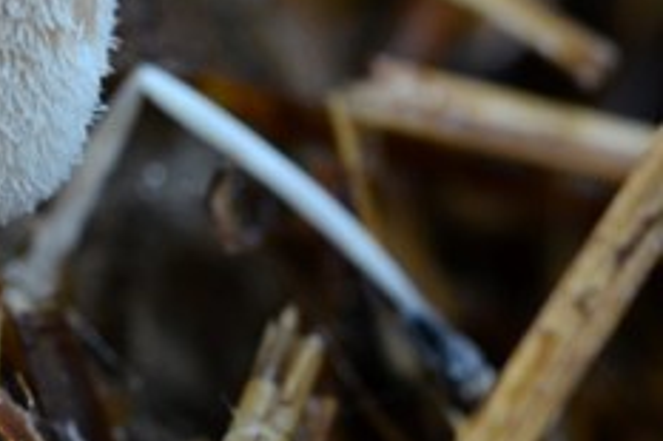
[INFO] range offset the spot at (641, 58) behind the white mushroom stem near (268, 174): 49 millimetres
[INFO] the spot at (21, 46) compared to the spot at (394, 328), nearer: the spot at (21, 46)
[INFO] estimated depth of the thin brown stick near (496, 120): 162 millimetres
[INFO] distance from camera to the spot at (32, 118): 119 millimetres
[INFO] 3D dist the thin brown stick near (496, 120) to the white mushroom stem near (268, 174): 27 millimetres
